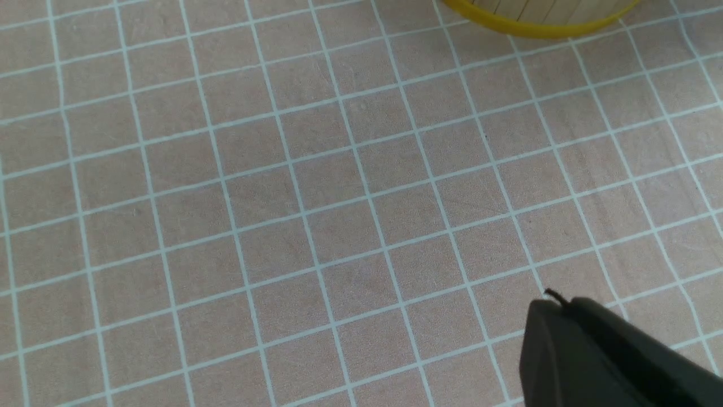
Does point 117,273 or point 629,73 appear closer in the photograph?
point 117,273

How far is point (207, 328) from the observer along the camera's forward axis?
0.330m

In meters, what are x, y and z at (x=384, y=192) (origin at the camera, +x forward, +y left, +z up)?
(0.367, -0.014, 0.013)

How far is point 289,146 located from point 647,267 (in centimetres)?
27.2

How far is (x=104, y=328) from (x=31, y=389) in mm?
53

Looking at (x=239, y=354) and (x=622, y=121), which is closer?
(x=239, y=354)

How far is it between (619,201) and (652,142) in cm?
5.9

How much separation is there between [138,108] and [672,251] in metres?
0.400

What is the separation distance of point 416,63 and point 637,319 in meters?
0.246

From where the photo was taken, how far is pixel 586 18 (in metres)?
0.382

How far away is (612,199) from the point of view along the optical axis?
0.381 meters

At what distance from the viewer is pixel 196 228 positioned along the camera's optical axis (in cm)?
34.8

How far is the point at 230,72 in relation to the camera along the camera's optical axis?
384 mm

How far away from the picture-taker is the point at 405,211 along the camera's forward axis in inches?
14.34

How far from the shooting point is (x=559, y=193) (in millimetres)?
379

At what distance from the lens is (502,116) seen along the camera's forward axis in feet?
1.290

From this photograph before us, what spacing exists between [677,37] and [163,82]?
41.8 centimetres

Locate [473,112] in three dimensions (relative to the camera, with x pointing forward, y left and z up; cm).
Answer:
(39.2, -8.3, 7.5)

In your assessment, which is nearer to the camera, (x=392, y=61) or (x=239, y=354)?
(x=239, y=354)

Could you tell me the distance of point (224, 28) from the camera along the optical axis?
0.394 meters

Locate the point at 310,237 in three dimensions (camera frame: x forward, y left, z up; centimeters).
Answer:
(35.3, 3.8, -1.9)
